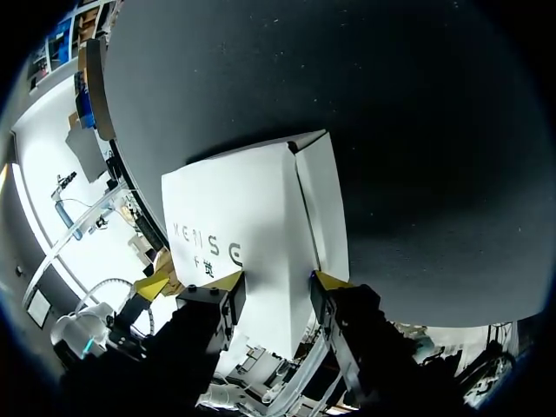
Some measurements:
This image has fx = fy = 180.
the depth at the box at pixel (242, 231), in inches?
4.2 in
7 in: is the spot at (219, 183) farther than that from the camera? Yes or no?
no
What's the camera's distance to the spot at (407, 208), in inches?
3.7 in
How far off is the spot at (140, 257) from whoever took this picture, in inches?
97.5 in
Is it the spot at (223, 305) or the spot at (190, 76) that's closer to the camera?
the spot at (223, 305)
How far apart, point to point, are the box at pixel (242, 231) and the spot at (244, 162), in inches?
1.6 in
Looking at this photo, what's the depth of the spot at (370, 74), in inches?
2.6 in
